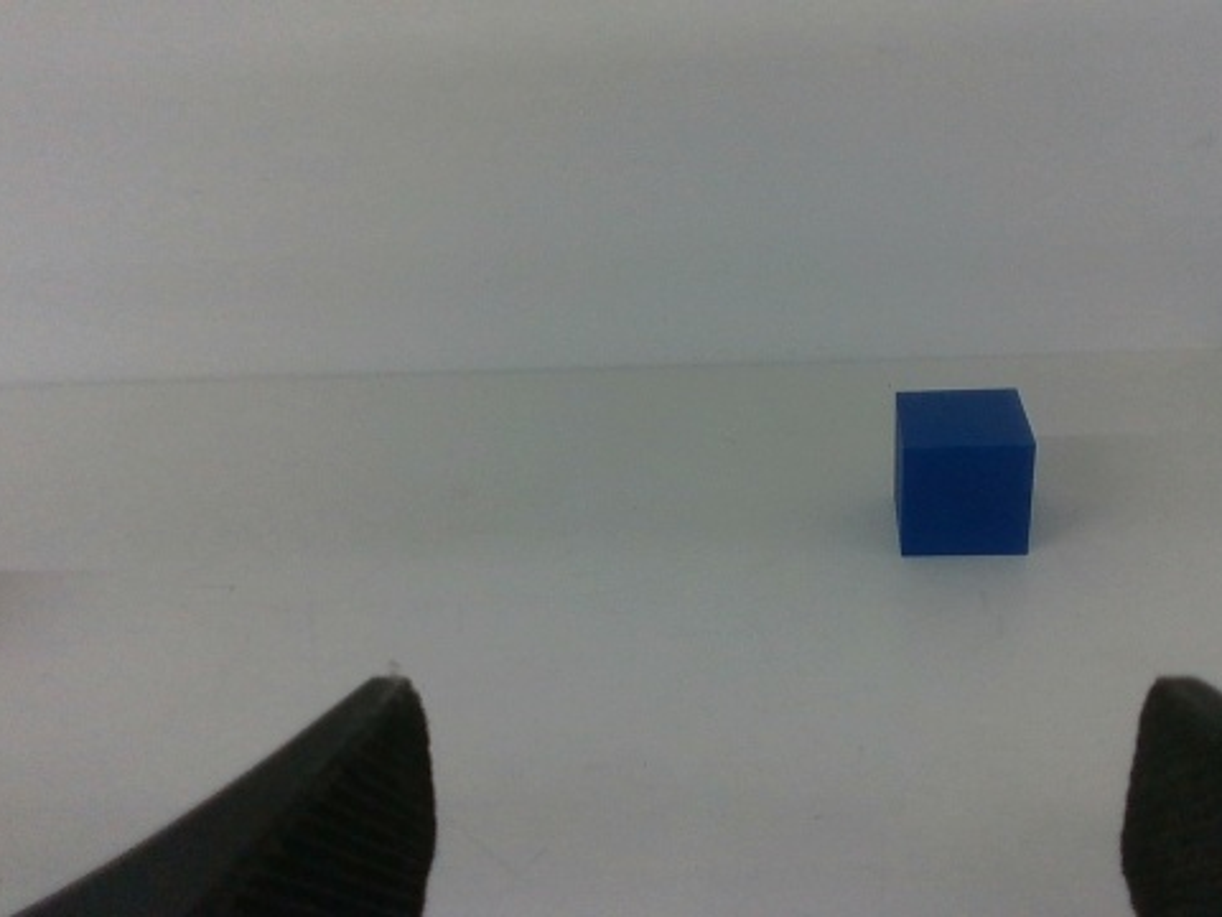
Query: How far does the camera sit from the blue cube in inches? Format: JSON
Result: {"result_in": 17.1}
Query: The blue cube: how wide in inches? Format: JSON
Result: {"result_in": 2.0}
